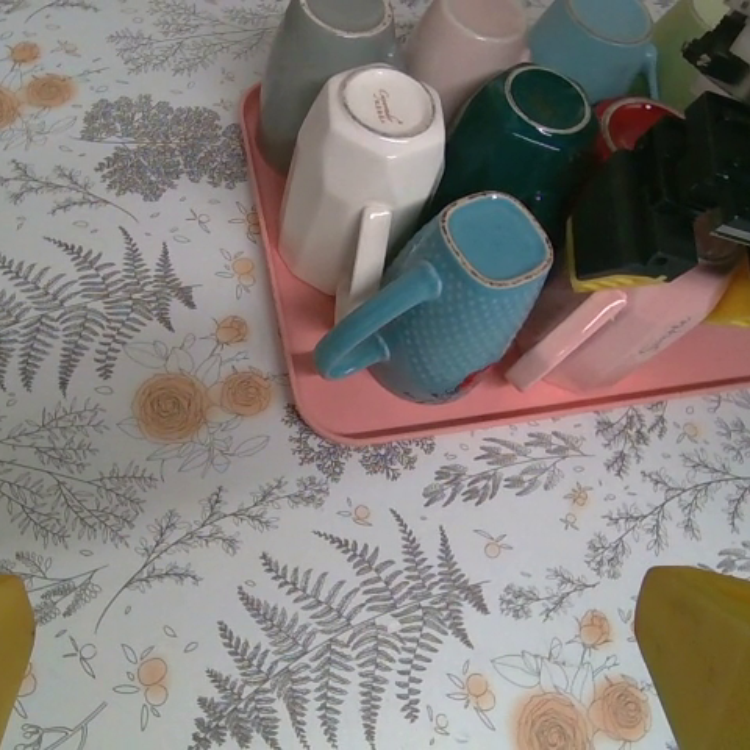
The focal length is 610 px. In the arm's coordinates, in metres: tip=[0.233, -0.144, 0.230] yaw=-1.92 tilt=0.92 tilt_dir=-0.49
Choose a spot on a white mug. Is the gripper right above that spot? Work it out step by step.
White mug: at (369, 152)
Going straight down, the gripper lands at: (243, 650)
Gap right in the image ~ 0.039 m
Gap up in the image ~ 0.205 m
Image right, in the arm's axes = (cos(yaw), sin(yaw)) = (cos(-1.92), sin(-1.92)) = (-0.342, -0.940)
Image up, in the arm's axes = (-sin(yaw), cos(yaw)) = (0.940, -0.342)
Move = gap right * image right + gap up * image up = 0.039 * (-0.342, -0.940) + 0.205 * (0.940, -0.342) = (0.179, -0.107) m
New position = tip + move = (0.233, -0.144) + (0.179, -0.107) = (0.412, -0.251) m
Distance to move = sqrt(0.179**2 + (-0.107)**2) = 0.209 m
Lined up (within 0.02 m)? 0.209 >= 0.02, so no
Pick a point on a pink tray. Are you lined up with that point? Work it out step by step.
Pink tray: at (355, 413)
Going straight down, the gripper lands at: (243, 650)
Gap right in the image ~ 0.055 m
Gap up in the image ~ 0.121 m
Image right, in the arm's axes = (cos(yaw), sin(yaw)) = (cos(-1.92), sin(-1.92)) = (-0.342, -0.940)
Image up, in the arm's axes = (-sin(yaw), cos(yaw)) = (0.940, -0.342)
Move = gap right * image right + gap up * image up = 0.055 * (-0.342, -0.940) + 0.121 * (0.940, -0.342) = (0.095, -0.093) m
New position = tip + move = (0.233, -0.144) + (0.095, -0.093) = (0.328, -0.237) m
Distance to move = sqrt(0.095**2 + (-0.093)**2) = 0.133 m
Lined up (within 0.02 m)? 0.133 >= 0.02, so no
